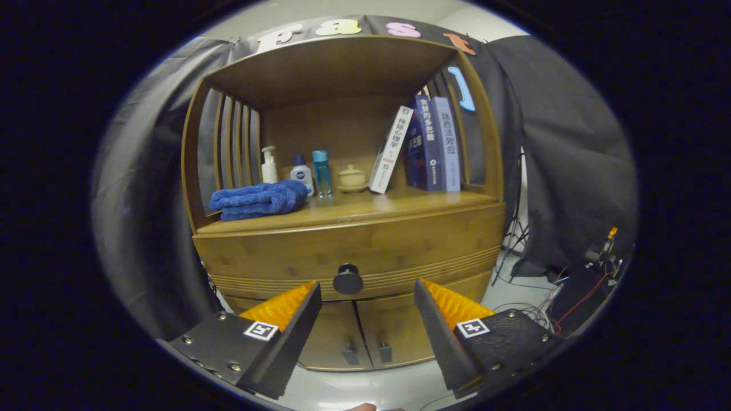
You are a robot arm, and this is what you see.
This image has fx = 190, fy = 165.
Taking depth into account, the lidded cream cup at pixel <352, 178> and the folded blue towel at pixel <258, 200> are twenty-five centimetres apart.
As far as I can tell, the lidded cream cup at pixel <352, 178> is forty-seven centimetres from the camera.
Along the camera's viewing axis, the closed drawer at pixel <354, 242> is twenty-five centimetres out.
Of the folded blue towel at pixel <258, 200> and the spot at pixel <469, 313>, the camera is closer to the spot at pixel <469, 313>.
